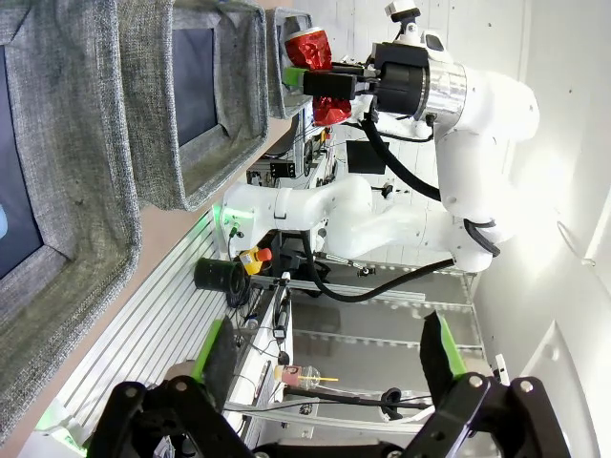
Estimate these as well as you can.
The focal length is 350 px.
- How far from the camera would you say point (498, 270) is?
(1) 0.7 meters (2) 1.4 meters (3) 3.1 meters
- 3
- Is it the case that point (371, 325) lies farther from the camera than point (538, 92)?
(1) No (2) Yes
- 2
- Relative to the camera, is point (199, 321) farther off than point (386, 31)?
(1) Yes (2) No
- 2
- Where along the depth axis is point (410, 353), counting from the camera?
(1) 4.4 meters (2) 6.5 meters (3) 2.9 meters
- 3
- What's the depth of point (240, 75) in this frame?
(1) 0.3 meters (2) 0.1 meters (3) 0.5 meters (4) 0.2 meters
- 3
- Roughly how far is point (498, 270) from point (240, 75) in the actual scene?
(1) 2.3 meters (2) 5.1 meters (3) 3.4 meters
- 3
